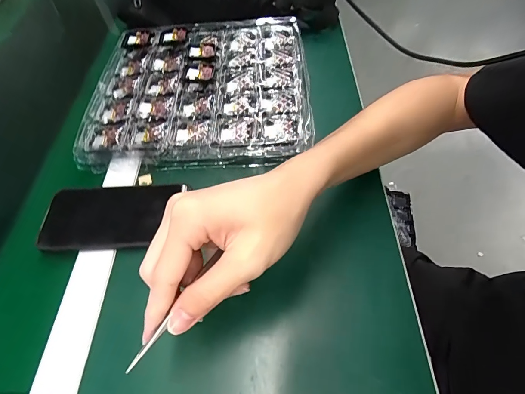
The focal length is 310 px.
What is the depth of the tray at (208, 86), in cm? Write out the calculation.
Opposite edges: (74, 141), (314, 122)
Real size: about 34.0 cm
Size in the image = sqrt((314 - 74)^2 + (141 - 122)^2) = 241 px
Depth = focal length * real size / size in the image = 310 * 34.0 / 241 = 43.7 cm
